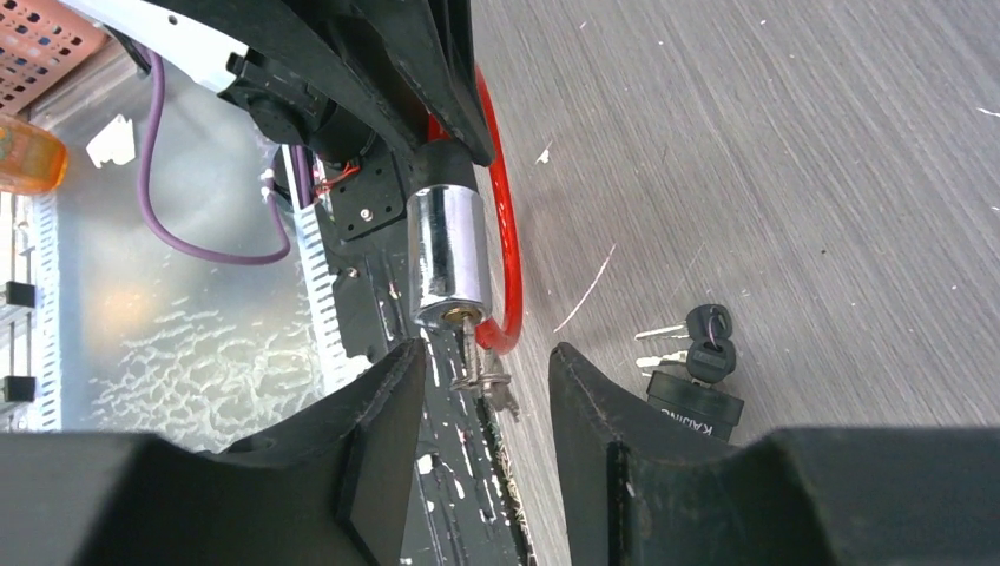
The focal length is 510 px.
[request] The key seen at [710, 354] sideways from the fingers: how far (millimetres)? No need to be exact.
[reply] Right 142mm.
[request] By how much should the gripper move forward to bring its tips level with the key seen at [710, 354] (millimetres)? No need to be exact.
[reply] Approx. 94mm.
